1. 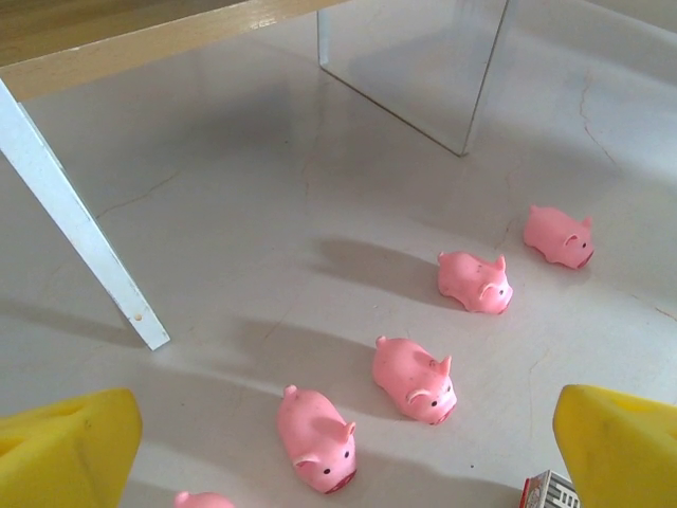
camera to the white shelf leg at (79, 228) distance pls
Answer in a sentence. The white shelf leg at (79, 228) sits 17 cm from the camera.
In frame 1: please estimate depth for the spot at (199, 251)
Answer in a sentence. The camera is separated from the spot at (199, 251) by 29 cm.
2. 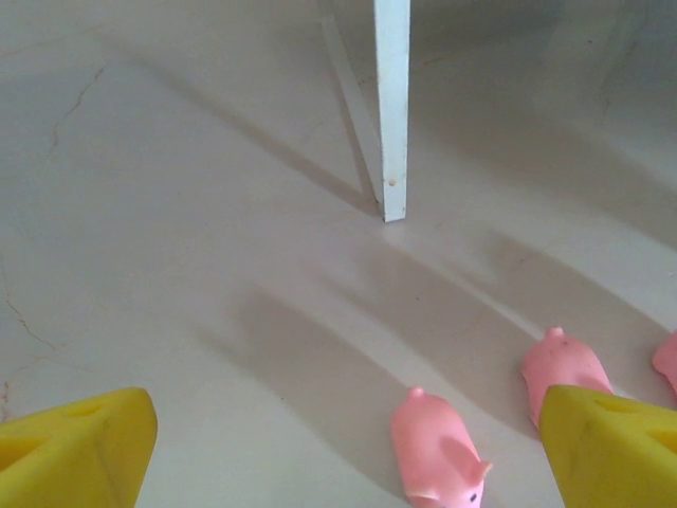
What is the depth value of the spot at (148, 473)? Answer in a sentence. The image puts the spot at (148, 473) at a depth of 18 cm.
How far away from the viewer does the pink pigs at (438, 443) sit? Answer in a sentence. The pink pigs at (438, 443) appear at a camera distance of 15 cm.
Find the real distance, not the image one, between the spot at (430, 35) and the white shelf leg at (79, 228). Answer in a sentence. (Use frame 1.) Measured point to point, the spot at (430, 35) and the white shelf leg at (79, 228) are 49 cm apart.
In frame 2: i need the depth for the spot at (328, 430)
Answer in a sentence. The range from the camera to the spot at (328, 430) is 18 cm.
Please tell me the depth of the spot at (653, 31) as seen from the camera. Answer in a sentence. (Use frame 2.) The scene depth at the spot at (653, 31) is 29 cm.
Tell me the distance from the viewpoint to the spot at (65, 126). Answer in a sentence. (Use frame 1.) Looking through the camera, the spot at (65, 126) is about 38 cm away.
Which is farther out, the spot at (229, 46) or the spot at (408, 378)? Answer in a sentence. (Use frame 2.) Of the two, the spot at (229, 46) and the spot at (408, 378), the farther is the spot at (229, 46).
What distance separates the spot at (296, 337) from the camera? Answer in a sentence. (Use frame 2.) The z-distance from the camera to the spot at (296, 337) is 20 cm.
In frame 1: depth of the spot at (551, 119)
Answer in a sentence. The distance between the lens and the spot at (551, 119) is 40 cm.
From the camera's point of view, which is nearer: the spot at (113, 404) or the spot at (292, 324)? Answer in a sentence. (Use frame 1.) Comparing the spot at (113, 404) and the spot at (292, 324), the smaller distance from the camera belongs to the spot at (113, 404).
